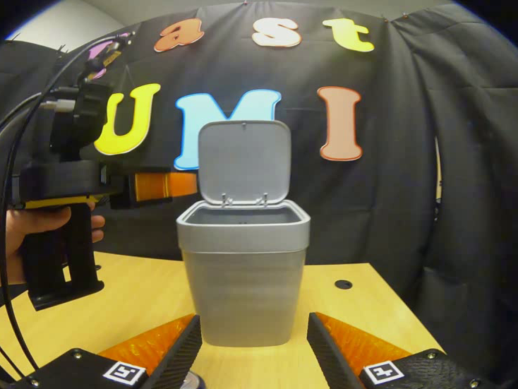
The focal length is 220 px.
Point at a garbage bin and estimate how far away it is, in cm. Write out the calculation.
Position in the image: (244, 226)
Edge pixels: (178, 233), (308, 233)
Size in the image = 308 − 178 = 130 px
Actual size ≈ 18.6 cm
Distance from the camera = focal length × actual size / size in the image = 220 × 18.6 / 130 = 31.5 cm
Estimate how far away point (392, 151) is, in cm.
62.3
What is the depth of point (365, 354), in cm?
8.3
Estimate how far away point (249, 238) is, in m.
0.303
